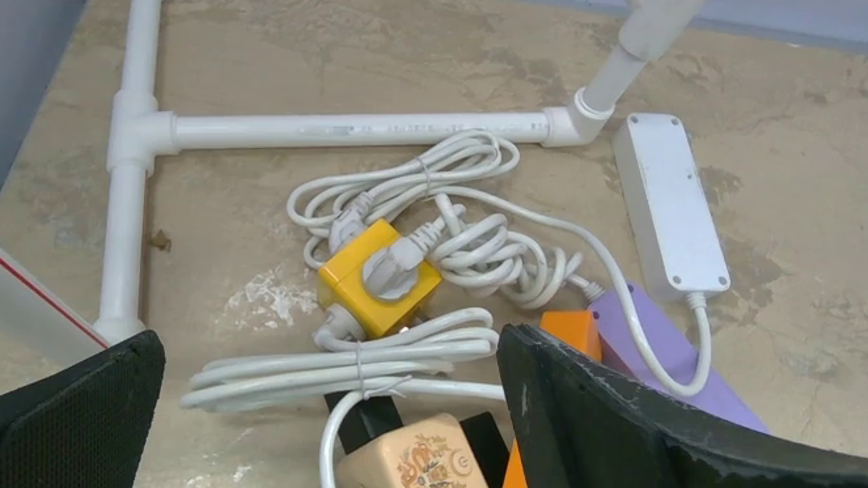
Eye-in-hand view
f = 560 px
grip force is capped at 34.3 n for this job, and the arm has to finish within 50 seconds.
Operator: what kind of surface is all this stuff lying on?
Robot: it's lying on a worn, blotchy beige-brown surface with some white marks on it.
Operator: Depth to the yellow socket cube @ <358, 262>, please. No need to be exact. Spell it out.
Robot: thirty-five centimetres
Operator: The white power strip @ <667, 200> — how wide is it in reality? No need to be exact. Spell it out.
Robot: six centimetres
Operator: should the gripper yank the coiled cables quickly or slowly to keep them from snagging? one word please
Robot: slowly
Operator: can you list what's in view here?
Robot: there are bundled white cables with plugs, a yellow socket cube, a long white box with a cord, white pipes, purple and orange pieces, a tan block with a dragon design, and dark gripper fingers.
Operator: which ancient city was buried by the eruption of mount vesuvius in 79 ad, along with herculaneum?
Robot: pompeii
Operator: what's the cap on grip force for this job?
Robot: the grip force is capped at 34.3 n.
